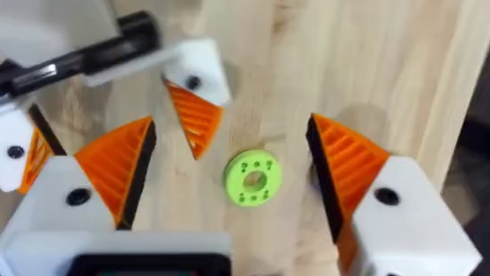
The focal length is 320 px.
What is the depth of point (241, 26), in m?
0.413
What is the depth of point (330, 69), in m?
0.474
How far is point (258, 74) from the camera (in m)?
0.443
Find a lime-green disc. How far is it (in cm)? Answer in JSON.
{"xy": [252, 170], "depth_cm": 47.0}
